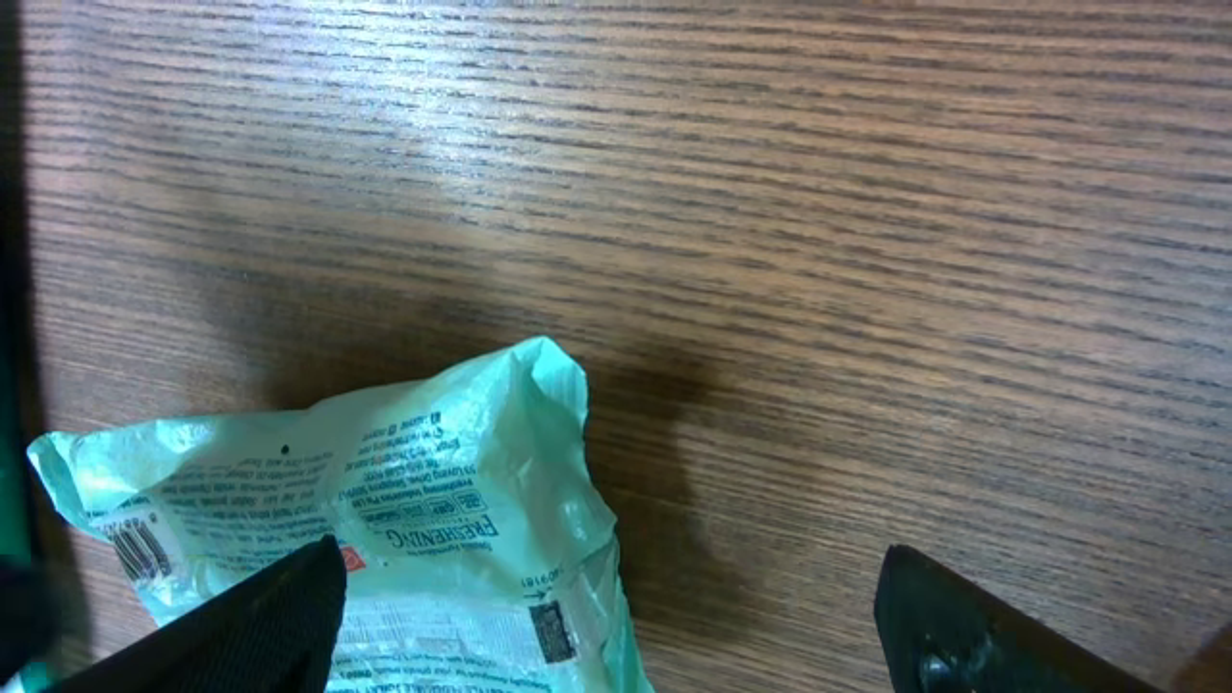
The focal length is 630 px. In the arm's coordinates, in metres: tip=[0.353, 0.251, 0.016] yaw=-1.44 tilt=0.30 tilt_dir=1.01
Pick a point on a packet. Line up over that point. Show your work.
Packet: pixel (430, 468)
Where the gripper would land: (608, 574)
Error right in the picture ≈ -0.024 m
Error up in the picture ≈ 0.018 m
Picture right, in the arm's axes = (cos(yaw), sin(yaw)) = (cos(-1.44), sin(-1.44)) = (0.130, -0.991)
Picture up, in the arm's axes = (-sin(yaw), cos(yaw)) = (0.991, 0.130)
Move = error right × picture right + error up × picture up = -0.024 × (0.130, -0.991) + 0.018 × (0.991, 0.130) = (0.015, 0.026) m
Goal = tip + move = (0.353, 0.251) + (0.015, 0.026) = (0.368, 0.277) m
Distance to move = √(0.015² + 0.026²) = 0.030 m
Lined up before moving (within 0.02 m)? 0.030 ≥ 0.02, so no
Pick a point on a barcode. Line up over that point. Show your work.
Barcode: pixel (139, 549)
Where the gripper would land: (608, 574)
Error right in the picture ≈ -0.086 m
Error up in the picture ≈ -0.007 m, after correcting for the viewing angle (in raw pixels, the point is above the landing spot)
Picture right, in the arm's axes = (cos(yaw), sin(yaw)) = (cos(-1.44), sin(-1.44)) = (0.130, -0.991)
Picture up, in the arm's axes = (-sin(yaw), cos(yaw)) = (0.991, 0.130)
Move = error right × picture right + error up × picture up = -0.086 × (0.130, -0.991) + (-0.007) × (0.991, 0.130) = (-0.018, 0.084) m
Goal = tip + move = (0.353, 0.251) + (-0.018, 0.084) = (0.335, 0.335) m
Distance to move = √((-0.018)² + 0.084²) = 0.086 m
Lined up before moving (within 0.02 m)? 0.086 ≥ 0.02, so no
